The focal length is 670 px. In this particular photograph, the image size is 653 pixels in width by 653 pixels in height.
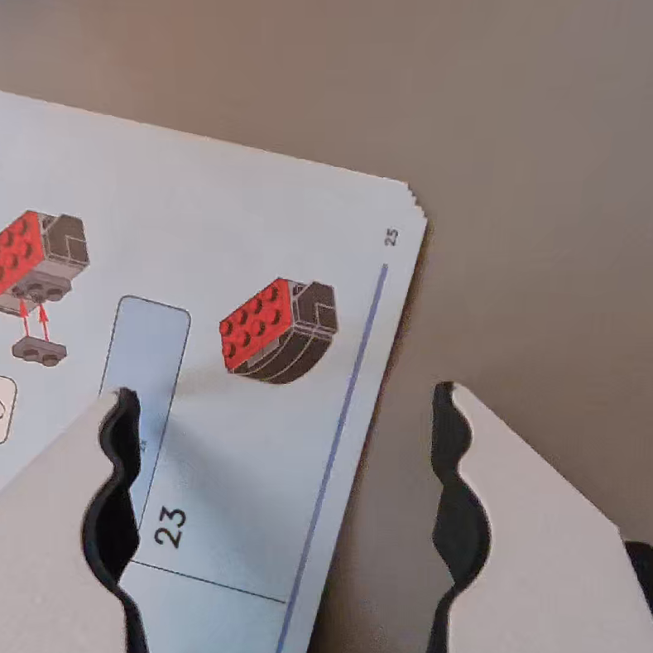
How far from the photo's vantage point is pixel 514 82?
16.2 centimetres

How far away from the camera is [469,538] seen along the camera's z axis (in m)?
0.10

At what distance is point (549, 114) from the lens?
0.529 ft

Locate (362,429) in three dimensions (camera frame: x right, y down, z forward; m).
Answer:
(0.008, 0.026, 0.155)

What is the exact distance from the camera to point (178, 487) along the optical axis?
152 millimetres

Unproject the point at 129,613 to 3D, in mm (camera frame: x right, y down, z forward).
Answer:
(-24, 35, 73)

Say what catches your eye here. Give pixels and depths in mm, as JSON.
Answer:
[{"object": "open instruction booklet", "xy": [97, 322], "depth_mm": 156}]

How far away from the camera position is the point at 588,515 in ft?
0.31

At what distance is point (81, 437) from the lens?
4.32 inches

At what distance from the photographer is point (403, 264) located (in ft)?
0.52

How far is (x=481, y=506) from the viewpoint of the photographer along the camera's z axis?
0.312 feet
